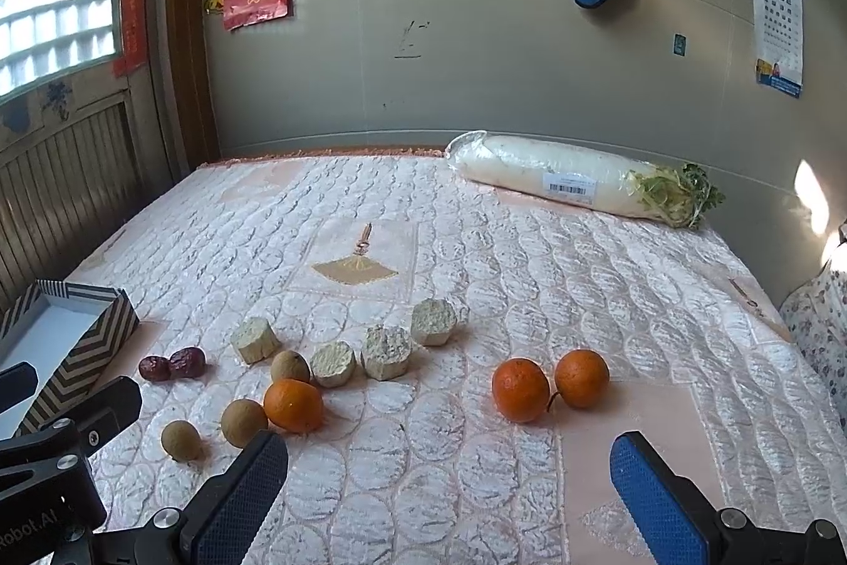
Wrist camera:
In reality, the orange near (520, 390) is 30 millimeters wide.
The direct distance between the plastic-wrapped white radish near (604, 181) and the orange near (520, 390) works out to 301 millimeters.
The orange near (520, 390) appears at a camera distance of 191 millimeters.
